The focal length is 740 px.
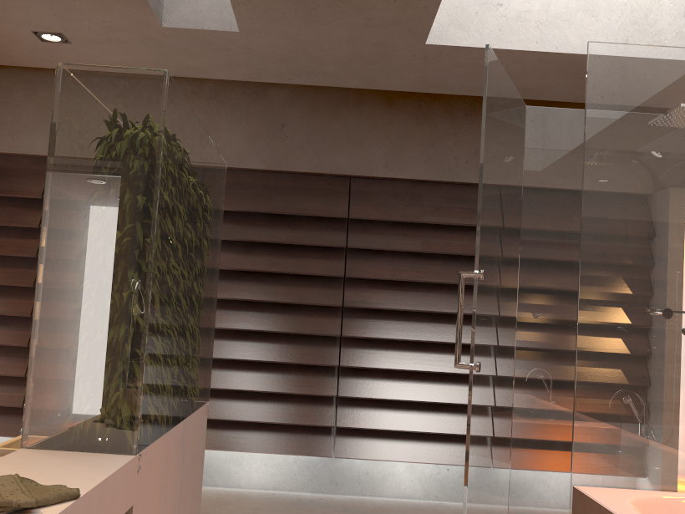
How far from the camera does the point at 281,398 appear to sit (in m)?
4.72

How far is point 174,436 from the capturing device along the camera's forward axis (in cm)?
282

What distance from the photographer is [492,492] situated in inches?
129

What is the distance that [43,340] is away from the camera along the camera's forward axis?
7.39ft

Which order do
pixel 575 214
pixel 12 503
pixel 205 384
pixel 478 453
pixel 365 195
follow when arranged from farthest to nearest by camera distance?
pixel 365 195, pixel 575 214, pixel 205 384, pixel 478 453, pixel 12 503

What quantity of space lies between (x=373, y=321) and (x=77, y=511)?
3.16 m

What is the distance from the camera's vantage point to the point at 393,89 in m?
4.63

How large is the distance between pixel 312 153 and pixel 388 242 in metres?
0.77

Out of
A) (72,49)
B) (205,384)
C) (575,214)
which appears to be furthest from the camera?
(72,49)

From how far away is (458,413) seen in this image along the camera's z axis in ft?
15.5

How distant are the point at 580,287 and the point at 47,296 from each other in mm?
1904

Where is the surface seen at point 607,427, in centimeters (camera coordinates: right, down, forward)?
(100, 64, 279)

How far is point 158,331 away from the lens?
95.4 inches

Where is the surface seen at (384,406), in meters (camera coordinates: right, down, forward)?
(0.27, 0.95, 4.73)

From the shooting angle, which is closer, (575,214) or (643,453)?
(643,453)

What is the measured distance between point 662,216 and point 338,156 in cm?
240

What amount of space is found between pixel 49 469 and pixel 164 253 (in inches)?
30.6

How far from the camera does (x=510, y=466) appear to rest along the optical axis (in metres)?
3.65

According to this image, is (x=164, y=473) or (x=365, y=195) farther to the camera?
(x=365, y=195)

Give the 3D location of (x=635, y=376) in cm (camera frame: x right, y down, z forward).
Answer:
(110, 45, 281)

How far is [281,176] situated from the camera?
4.90m

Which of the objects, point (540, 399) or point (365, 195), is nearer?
point (540, 399)

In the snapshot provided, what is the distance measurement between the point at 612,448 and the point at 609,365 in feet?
1.01
